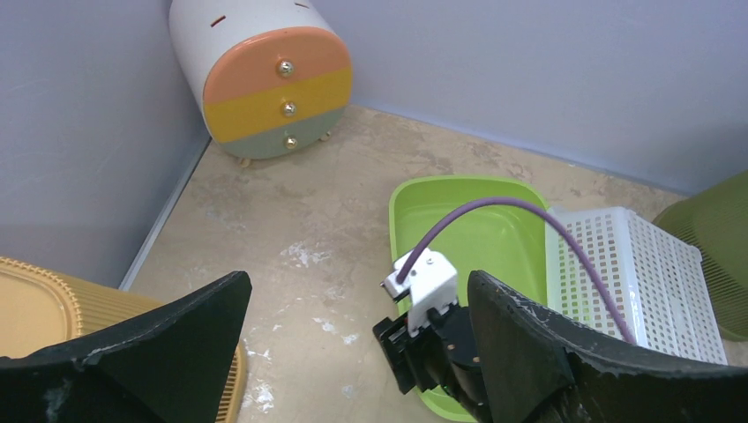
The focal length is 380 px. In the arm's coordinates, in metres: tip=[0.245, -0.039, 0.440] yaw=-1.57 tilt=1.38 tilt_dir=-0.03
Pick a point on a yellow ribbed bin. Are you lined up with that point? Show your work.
Yellow ribbed bin: pixel (58, 307)
Spot straight below the gripper: (320, 391)
Error right in the picture ≈ -0.176 m
Error up in the picture ≈ 0.015 m
Picture right, in the arm's axes = (cos(yaw), sin(yaw)) = (cos(-1.57), sin(-1.57)) = (0.001, -1.000)
Picture up, in the arm's axes = (-sin(yaw), cos(yaw)) = (1.000, 0.001)
Move = error right × picture right + error up × picture up = -0.176 × (0.001, -1.000) + 0.015 × (1.000, 0.001) = (0.015, 0.176) m
Target = tip + move = (0.245, -0.039) + (0.015, 0.176) = (0.260, 0.137) m
Distance to move = √(0.015² + 0.176²) = 0.177 m
Lined up (within 0.02 m)? 0.177 ≥ 0.02, so no
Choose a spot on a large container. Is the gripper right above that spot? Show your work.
Large container: pixel (260, 50)
Spot straight below the gripper: (320, 391)
Error right in the picture ≈ -0.112 m
Error up in the picture ≈ 0.356 m
Picture right, in the arm's axes = (cos(yaw), sin(yaw)) = (cos(-1.57), sin(-1.57)) = (0.001, -1.000)
Picture up, in the arm's axes = (-sin(yaw), cos(yaw)) = (1.000, 0.001)
Move = error right × picture right + error up × picture up = -0.112 × (0.001, -1.000) + 0.356 × (1.000, 0.001) = (0.356, 0.112) m
Target = tip + move = (0.245, -0.039) + (0.356, 0.112) = (0.601, 0.073) m
Distance to move = √(0.356² + 0.112²) = 0.373 m
Lined up (within 0.02 m)? 0.373 ≥ 0.02, so no
